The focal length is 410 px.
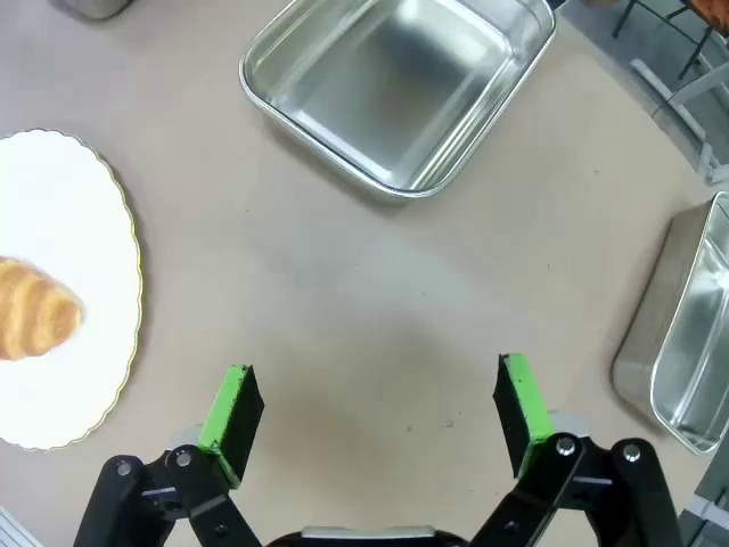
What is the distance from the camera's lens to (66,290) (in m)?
0.21

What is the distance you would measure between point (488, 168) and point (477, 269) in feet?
0.22

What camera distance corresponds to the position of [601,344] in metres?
0.26

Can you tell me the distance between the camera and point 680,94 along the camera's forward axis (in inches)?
48.23

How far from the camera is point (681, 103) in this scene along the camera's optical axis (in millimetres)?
1248

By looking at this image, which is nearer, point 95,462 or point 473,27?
point 95,462

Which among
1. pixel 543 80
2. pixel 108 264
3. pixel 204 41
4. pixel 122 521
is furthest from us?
pixel 543 80

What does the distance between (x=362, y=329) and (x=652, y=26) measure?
2.06m

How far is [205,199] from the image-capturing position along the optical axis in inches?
9.13

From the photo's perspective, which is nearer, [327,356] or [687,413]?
[327,356]

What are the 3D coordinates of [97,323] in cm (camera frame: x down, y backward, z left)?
(2.5, -21.3, 16.2)

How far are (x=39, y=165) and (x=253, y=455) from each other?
24.1 cm

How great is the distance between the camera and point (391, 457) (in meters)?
0.24

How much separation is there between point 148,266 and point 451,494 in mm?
240

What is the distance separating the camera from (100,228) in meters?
0.21

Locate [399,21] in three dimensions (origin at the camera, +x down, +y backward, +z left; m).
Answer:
(-0.181, -0.246, -0.024)

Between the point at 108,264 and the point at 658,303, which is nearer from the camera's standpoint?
the point at 108,264

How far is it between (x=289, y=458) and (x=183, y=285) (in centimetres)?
12.2

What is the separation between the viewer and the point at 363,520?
235 millimetres

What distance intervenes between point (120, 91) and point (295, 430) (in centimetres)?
25.3

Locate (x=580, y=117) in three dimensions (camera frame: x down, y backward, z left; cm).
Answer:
(-12.2, -26.1, -16.0)

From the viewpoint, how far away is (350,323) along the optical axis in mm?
239

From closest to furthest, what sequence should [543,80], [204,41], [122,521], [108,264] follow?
1. [122,521]
2. [108,264]
3. [204,41]
4. [543,80]
